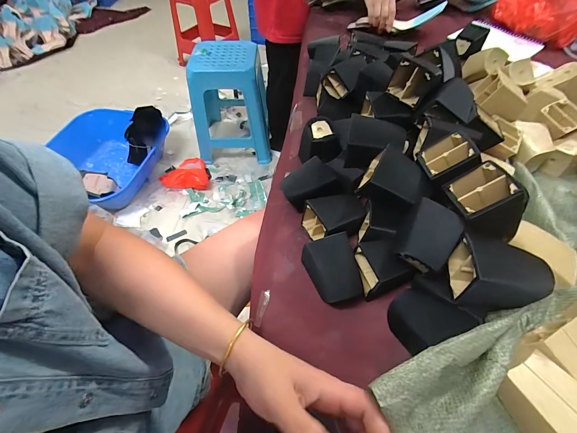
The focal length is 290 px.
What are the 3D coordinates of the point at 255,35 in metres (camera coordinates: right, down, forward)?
(-0.277, -1.508, 2.383)

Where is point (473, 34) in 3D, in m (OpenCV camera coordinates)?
(0.449, -0.442, 0.695)

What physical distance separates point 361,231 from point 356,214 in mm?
35

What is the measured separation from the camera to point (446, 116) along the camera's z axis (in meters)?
0.40

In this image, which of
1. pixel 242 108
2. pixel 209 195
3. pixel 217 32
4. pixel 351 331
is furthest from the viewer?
pixel 217 32

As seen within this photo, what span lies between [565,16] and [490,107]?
0.54 meters

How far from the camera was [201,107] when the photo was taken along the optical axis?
1319 mm

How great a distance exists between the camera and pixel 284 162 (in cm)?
52.9

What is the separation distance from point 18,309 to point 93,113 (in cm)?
167.5

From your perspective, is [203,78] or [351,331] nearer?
[351,331]

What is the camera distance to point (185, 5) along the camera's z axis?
5.762ft

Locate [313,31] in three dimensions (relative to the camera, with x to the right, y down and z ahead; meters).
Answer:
(0.072, -0.536, 0.827)

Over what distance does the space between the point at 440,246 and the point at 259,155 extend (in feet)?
4.21

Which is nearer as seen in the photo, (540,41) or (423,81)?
(423,81)

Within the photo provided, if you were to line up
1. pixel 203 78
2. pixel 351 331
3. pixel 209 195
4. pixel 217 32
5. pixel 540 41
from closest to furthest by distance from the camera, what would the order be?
pixel 351 331
pixel 540 41
pixel 203 78
pixel 209 195
pixel 217 32

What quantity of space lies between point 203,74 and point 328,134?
37.13 inches

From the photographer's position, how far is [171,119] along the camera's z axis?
171.0 centimetres

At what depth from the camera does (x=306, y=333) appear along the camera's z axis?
1.109ft

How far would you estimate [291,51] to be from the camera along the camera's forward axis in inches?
43.98

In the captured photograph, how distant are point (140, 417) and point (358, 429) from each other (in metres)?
0.23

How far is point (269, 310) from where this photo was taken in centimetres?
35.9

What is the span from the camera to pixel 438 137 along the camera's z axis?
0.36 m

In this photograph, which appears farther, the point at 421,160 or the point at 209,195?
the point at 209,195
